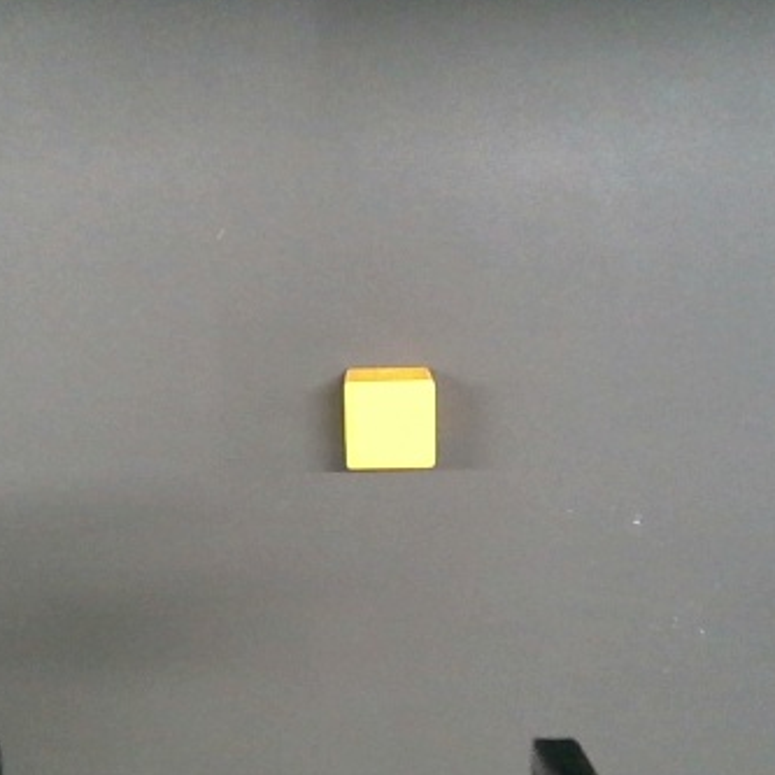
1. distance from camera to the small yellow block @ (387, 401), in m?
I'd estimate 0.498 meters.
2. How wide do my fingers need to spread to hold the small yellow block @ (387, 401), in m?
roughly 0.049 meters
